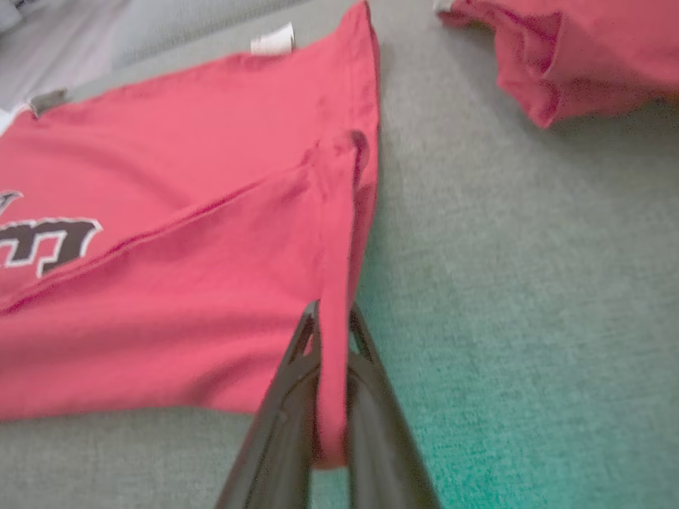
**Question:** Is the surface at <588, 150> farther from the camera than the surface at <118, 133>, or is it the other way around?
[A] the surface at <118, 133> [B] the surface at <588, 150>
**Answer:** A

**Question:** How far is it from the surface at <585, 305> over to the surface at <477, 192>?
[A] 2 cm [B] 3 cm [C] 6 cm [D] 1 cm
**Answer:** C

**Question:** Find the distance between the surface at <588, 150> and the surface at <118, 133>.
[A] 45 cm [B] 25 cm [C] 8 cm [D] 14 cm
**Answer:** B

**Question:** Does the surface at <477, 192> lie farther from the camera than the surface at <585, 305>?
[A] Yes [B] No
**Answer:** A

**Question:** I need to know: is the surface at <534, 97> nearer the camera than the surface at <246, 311> is?
[A] Yes [B] No
**Answer:** B

**Question:** Tell me the distance from the viewpoint to the surface at <40, 459>.
[A] 12 cm [B] 6 cm
**Answer:** A

**Question:** I'd like to know the distance between the surface at <40, 459> and the surface at <246, 311>.
[A] 10 cm [B] 4 cm
**Answer:** A

